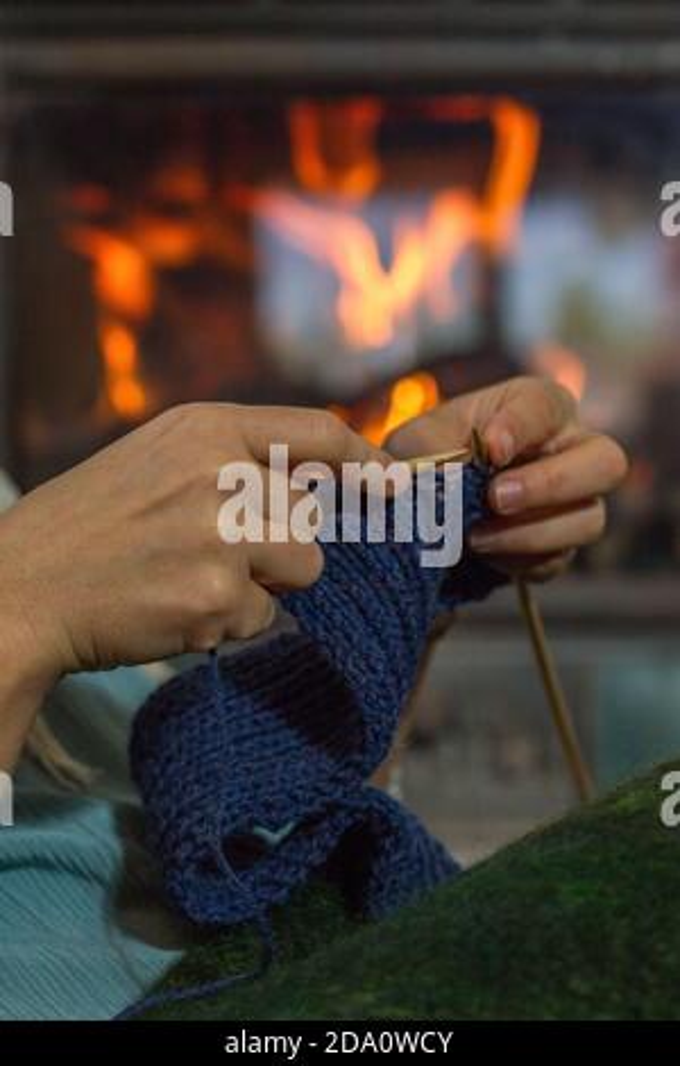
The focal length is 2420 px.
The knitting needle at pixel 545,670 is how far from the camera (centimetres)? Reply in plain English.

In this image, the depth of the knitting needle at pixel 545,670 is roughly 92.3 centimetres.

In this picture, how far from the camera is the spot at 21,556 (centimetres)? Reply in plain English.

In this image, the depth of the spot at 21,556 is roughly 71.2 centimetres.

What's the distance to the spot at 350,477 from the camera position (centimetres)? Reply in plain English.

The depth of the spot at 350,477 is 76.1 centimetres.

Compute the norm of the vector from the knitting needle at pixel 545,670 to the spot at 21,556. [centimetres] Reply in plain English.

The estimated distance from the spot at 21,556 to the knitting needle at pixel 545,670 is 27.6 centimetres.

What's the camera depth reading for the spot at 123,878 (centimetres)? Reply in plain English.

The distance from the camera to the spot at 123,878 comes out to 76.2 centimetres.

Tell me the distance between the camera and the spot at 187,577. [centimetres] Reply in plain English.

Relative to the camera, the spot at 187,577 sits at a depth of 71.4 centimetres.

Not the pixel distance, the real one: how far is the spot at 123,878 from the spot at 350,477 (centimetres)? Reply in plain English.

From the spot at 123,878 to the spot at 350,477 it is 14.5 centimetres.

